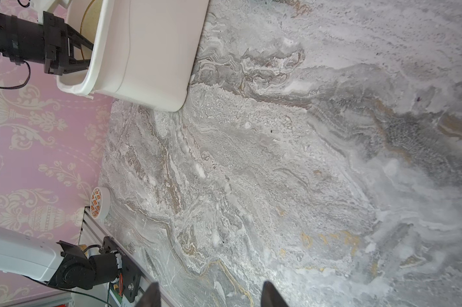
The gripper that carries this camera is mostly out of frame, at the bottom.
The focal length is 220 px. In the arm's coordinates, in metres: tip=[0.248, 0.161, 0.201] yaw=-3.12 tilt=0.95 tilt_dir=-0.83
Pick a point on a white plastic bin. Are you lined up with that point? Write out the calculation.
White plastic bin: pixel (152, 15)
Going straight down, the gripper lands at: (329, 250)
Offset right in the image ≈ -0.189 m
Offset up in the image ≈ 0.320 m
Image right, in the arm's axes = (cos(yaw), sin(yaw)) = (cos(-3.12), sin(-3.12)) = (-1.000, -0.022)
Image up, in the arm's axes = (-sin(yaw), cos(yaw)) = (0.022, -1.000)
Move = offset right × image right + offset up × image up = -0.189 × (-1.000, -0.022) + 0.320 × (0.022, -1.000) = (0.196, -0.316) m
Target = tip + move = (0.248, 0.161) + (0.196, -0.316) = (0.444, -0.155) m
Length of the move = √(0.196² + (-0.316)²) = 0.372 m
Lined up (within 0.02 m)? 0.372 ≥ 0.02, so no
